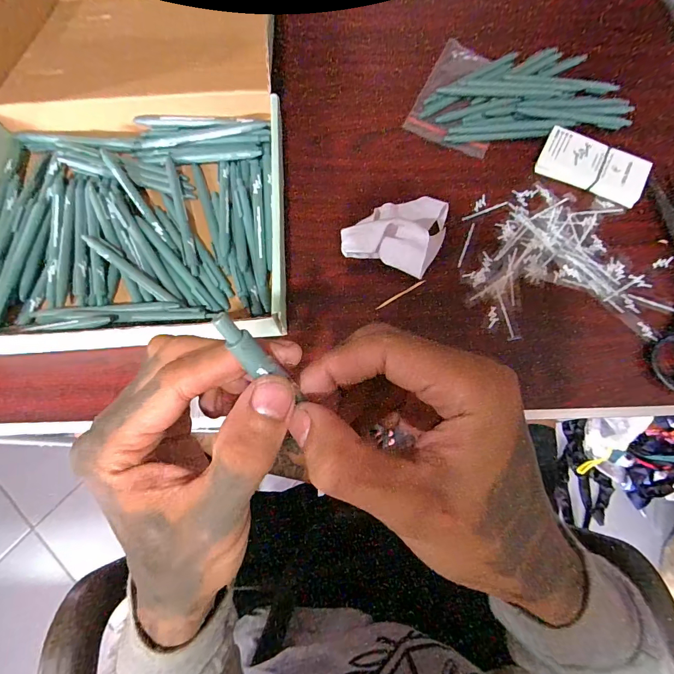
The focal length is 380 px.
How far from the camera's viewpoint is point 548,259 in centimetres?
39.7

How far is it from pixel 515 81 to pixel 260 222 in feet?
1.154

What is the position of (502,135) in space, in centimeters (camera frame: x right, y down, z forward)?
(18.8, -22.9, 43.4)

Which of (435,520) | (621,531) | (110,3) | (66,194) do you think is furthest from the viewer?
(621,531)

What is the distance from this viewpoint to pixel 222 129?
414mm

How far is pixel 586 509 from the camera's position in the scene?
93.6cm

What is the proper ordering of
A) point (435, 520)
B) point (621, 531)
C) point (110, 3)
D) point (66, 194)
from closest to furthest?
point (435, 520)
point (66, 194)
point (110, 3)
point (621, 531)

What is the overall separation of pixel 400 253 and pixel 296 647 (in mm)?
408

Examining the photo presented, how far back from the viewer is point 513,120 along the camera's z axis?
1.428 ft

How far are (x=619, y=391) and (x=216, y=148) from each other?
0.471 m

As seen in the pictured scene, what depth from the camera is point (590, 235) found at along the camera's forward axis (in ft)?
1.319

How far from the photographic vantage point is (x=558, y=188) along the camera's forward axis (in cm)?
42.4

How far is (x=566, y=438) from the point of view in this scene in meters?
0.956

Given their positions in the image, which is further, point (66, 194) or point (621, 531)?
point (621, 531)

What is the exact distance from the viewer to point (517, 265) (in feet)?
1.296

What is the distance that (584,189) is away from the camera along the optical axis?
0.416 metres

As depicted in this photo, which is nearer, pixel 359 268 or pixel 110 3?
pixel 359 268

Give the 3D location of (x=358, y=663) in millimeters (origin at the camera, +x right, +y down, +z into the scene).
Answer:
(20, 311, 365)

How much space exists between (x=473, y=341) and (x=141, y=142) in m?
0.408

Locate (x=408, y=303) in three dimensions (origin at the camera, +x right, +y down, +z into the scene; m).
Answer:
(0.072, -0.034, 0.389)

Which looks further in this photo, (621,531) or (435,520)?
(621,531)

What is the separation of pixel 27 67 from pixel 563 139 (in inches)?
23.36

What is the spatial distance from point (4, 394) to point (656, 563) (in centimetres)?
126.9
